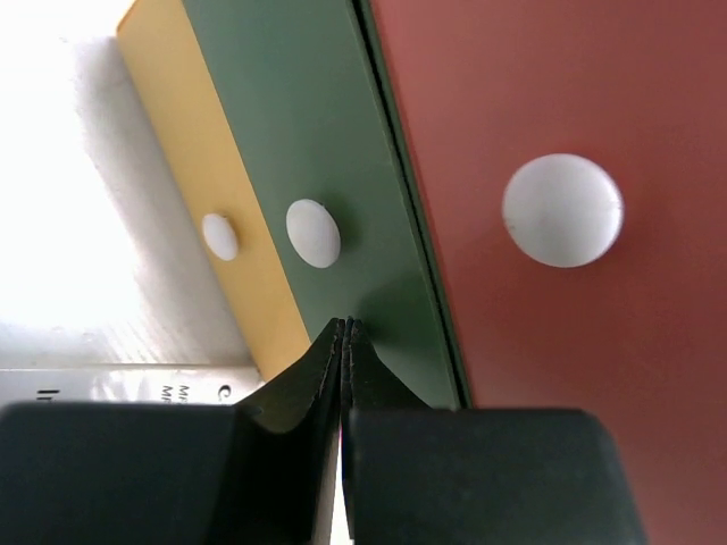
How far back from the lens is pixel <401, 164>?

Somewhere near 0.110 m.

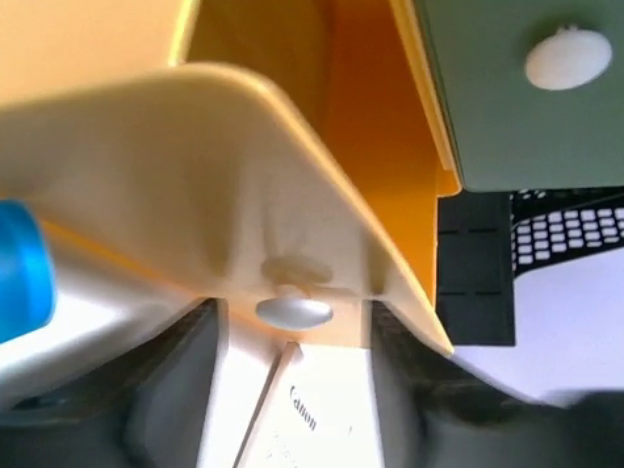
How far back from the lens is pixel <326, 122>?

Somewhere near 0.272 m.

